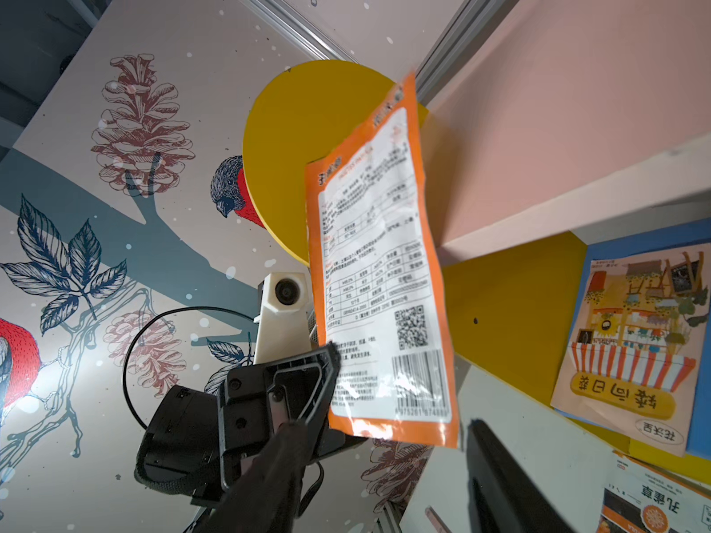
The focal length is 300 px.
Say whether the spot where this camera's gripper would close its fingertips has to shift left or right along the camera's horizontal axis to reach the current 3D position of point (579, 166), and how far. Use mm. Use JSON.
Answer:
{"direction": "right", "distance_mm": 48}

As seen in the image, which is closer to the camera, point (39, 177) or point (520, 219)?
point (520, 219)

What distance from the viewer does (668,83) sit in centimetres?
5.8

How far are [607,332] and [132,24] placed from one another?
0.861 metres

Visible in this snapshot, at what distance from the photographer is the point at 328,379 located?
17.3cm

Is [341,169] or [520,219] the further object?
[341,169]

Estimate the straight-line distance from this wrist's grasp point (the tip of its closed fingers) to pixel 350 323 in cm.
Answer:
7.8

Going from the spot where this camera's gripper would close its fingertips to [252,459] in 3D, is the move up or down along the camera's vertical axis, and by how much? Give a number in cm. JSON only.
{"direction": "down", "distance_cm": 7.0}

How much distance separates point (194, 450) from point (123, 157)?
21.62 inches

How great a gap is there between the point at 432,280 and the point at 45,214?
0.724 meters

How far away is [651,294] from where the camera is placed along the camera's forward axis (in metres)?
0.267

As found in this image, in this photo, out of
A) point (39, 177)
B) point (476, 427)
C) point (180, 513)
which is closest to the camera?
point (476, 427)

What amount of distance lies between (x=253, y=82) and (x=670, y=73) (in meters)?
0.692

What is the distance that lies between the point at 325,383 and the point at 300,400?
0.048 metres

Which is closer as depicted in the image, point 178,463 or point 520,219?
point 520,219

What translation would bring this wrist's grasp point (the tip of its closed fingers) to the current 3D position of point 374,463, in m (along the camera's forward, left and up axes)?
(0.598, -0.039, -0.374)

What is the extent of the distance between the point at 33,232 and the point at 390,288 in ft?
2.326

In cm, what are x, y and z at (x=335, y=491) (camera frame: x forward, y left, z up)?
(67.9, 4.2, -46.8)

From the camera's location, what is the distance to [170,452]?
0.251 meters

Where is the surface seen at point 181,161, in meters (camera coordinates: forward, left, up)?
(0.604, 0.331, 0.190)

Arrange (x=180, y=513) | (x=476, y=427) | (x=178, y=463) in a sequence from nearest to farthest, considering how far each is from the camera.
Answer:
(x=476, y=427)
(x=178, y=463)
(x=180, y=513)

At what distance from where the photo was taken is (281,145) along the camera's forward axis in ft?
0.851

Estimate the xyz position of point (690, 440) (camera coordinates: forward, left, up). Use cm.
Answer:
(20.4, -25.1, -12.2)

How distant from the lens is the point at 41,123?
1.840 feet

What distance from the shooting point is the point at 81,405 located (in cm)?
58.3

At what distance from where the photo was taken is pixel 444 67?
18.55 inches

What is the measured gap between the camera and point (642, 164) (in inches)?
2.18
